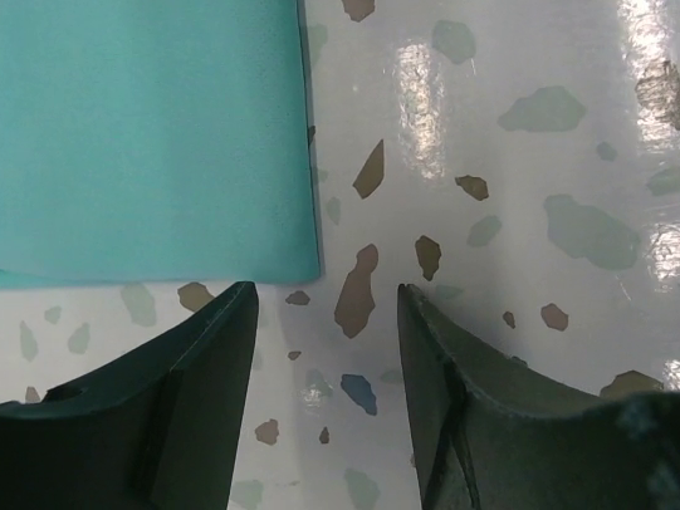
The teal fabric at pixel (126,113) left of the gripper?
yes
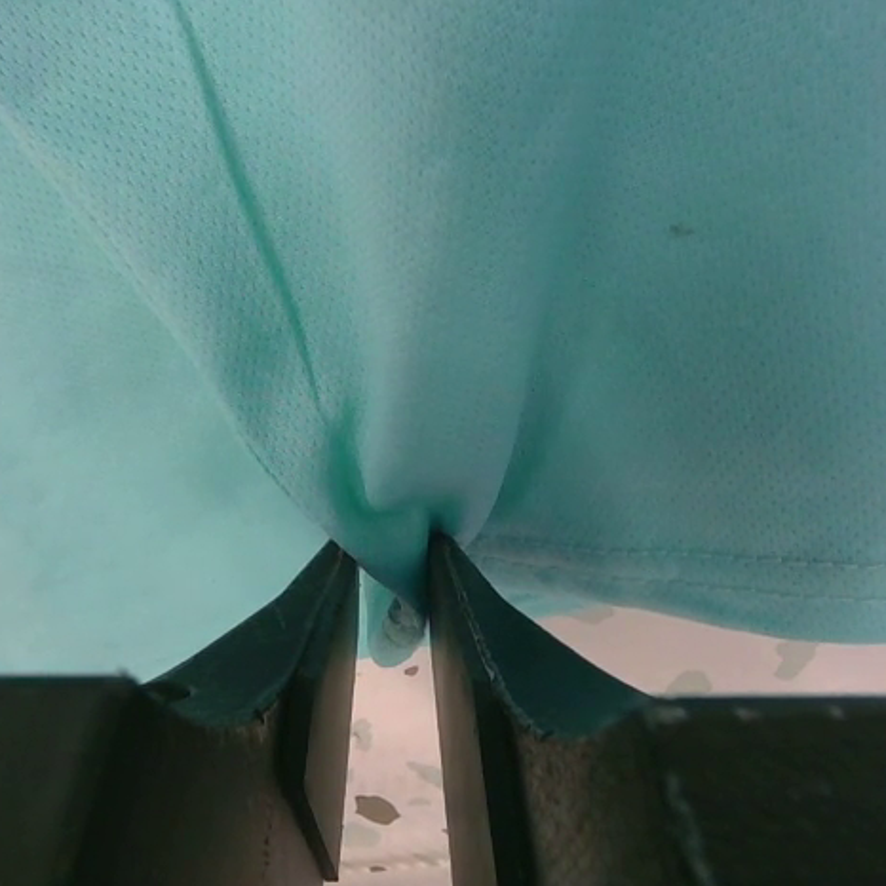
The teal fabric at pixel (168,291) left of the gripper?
yes
